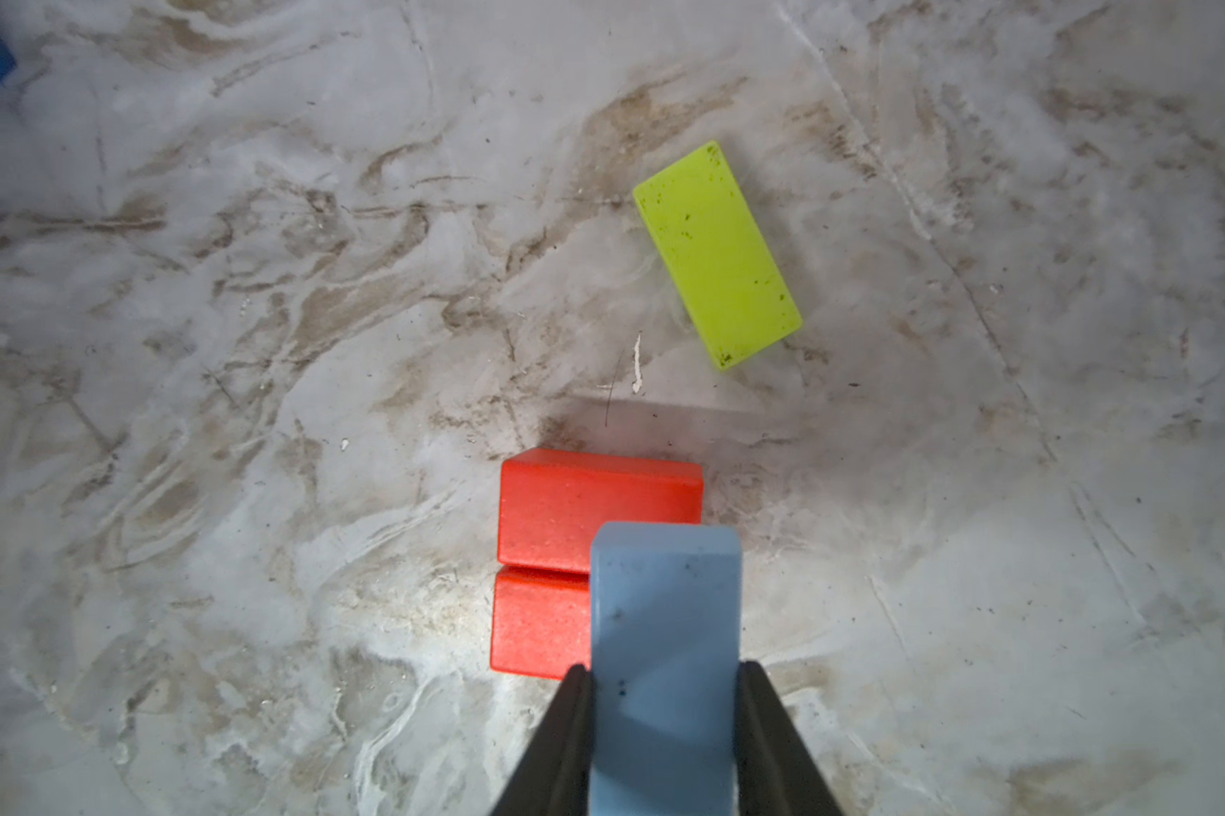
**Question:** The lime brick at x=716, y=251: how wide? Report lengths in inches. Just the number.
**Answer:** 1.2

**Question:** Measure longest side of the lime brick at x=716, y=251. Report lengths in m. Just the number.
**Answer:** 0.060

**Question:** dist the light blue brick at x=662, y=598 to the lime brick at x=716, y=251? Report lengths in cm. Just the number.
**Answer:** 10.0

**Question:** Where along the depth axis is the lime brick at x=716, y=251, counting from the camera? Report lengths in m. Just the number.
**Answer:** 0.146

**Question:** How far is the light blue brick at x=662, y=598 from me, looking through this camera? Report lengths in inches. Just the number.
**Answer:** 3.5

